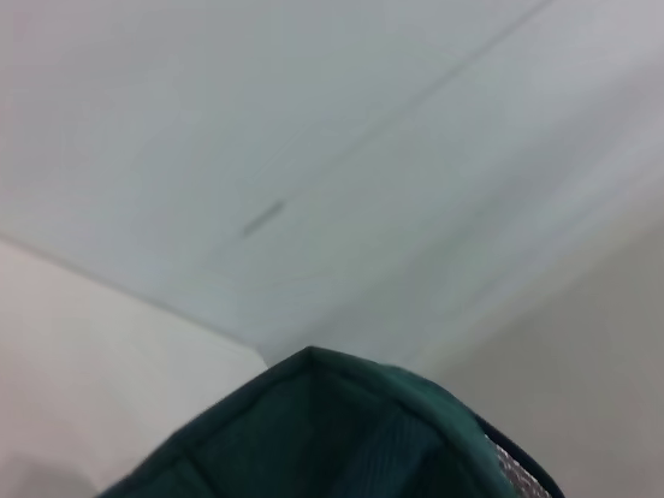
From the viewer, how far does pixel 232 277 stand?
679 millimetres

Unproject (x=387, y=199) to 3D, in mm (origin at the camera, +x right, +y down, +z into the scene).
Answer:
(56, -50, 731)

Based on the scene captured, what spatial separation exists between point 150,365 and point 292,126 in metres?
0.22

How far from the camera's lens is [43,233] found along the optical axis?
482 mm

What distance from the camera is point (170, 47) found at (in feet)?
1.37

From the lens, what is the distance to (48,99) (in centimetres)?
39.8

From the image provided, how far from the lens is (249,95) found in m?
0.49

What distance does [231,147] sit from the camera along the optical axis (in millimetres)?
523

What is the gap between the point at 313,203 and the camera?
65.5 cm

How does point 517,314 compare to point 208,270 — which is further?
point 517,314

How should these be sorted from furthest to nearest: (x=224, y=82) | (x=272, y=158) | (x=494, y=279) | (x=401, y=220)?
1. (x=494, y=279)
2. (x=401, y=220)
3. (x=272, y=158)
4. (x=224, y=82)

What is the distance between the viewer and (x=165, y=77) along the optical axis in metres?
0.43

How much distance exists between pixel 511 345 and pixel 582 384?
16.9cm

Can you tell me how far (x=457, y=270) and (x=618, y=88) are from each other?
0.33 meters

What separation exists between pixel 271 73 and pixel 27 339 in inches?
8.92

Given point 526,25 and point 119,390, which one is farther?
point 526,25

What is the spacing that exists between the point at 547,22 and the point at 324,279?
341mm

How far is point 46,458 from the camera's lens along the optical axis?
378 millimetres

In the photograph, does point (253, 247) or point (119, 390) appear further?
point (253, 247)

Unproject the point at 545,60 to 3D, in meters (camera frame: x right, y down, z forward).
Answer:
(0.197, -0.174, 0.687)

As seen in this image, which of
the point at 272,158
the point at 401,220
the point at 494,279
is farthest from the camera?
the point at 494,279

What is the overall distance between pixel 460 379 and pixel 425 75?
3.993 ft

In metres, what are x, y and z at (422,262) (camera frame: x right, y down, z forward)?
(0.116, 0.018, 0.936)
